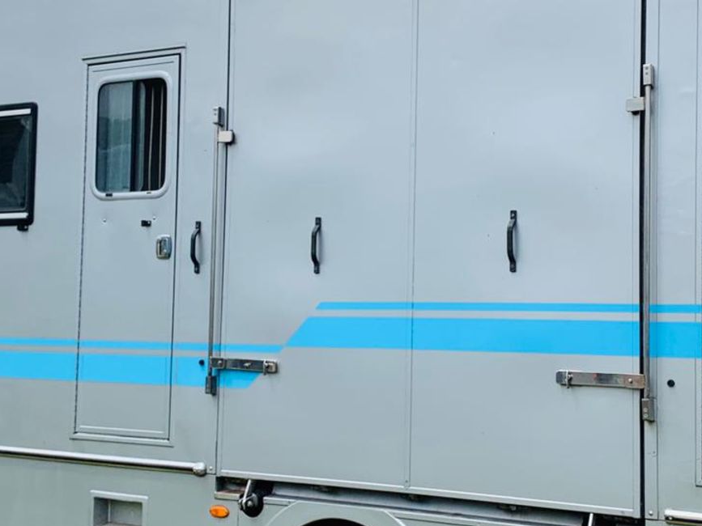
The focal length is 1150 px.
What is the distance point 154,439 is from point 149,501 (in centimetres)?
30

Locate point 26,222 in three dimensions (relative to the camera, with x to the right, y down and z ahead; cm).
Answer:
(-166, -21, 592)

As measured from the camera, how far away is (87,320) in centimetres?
567

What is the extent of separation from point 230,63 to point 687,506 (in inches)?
111

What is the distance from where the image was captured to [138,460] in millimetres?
5440

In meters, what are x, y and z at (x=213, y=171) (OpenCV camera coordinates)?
(-0.63, -0.42, 5.33)

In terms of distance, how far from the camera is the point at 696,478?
162 inches

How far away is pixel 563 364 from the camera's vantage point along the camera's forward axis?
439cm

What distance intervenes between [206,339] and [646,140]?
2.19m

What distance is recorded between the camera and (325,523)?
5.02 meters

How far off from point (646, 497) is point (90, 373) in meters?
2.78

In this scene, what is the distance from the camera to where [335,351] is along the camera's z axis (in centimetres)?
493

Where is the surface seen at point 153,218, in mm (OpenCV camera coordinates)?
(-937, -209, 5498)

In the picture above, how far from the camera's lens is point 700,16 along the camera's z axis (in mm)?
4224

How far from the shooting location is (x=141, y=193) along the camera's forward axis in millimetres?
5547

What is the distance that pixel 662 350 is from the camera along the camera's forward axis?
4199 mm
